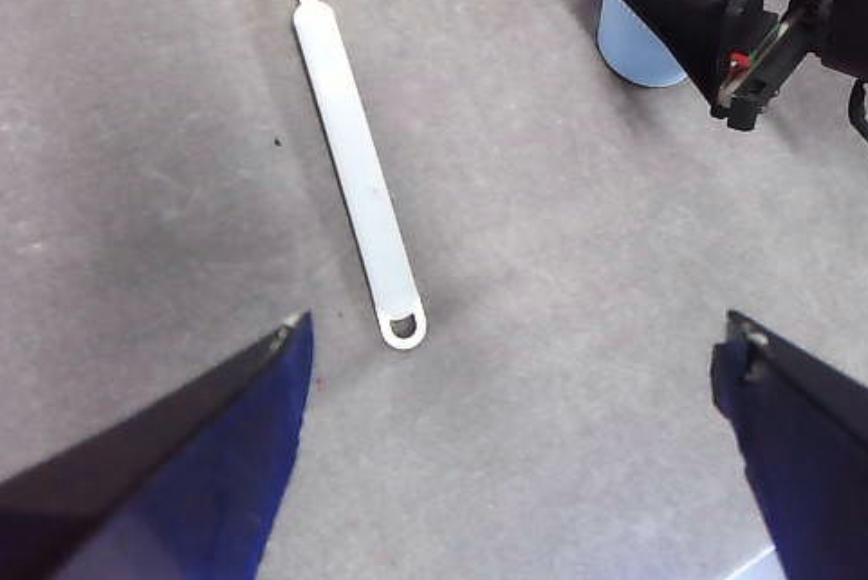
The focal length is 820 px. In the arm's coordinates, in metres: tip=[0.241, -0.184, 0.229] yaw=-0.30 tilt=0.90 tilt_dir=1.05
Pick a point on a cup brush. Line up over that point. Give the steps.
Cup brush: at (327, 49)
Where the gripper would land: (367, 518)
Offset right in the image ≈ -0.038 m
Offset up in the image ≈ 0.203 m
Image right, in the arm's axes = (cos(yaw), sin(yaw)) = (cos(-0.30), sin(-0.30)) = (0.955, -0.296)
Image up, in the arm's axes = (-sin(yaw), cos(yaw)) = (0.296, 0.955)
Move = offset right × image right + offset up × image up = -0.038 × (0.955, -0.296) + 0.203 × (0.296, 0.955) = (0.024, 0.205) m
Goal = tip + move = (0.241, -0.184) + (0.024, 0.205) = (0.265, 0.021) m
Length of the move = √(0.024² + 0.205²) = 0.206 m
Lined up before moving (within 0.02 m)? 0.206 ≥ 0.02, so no
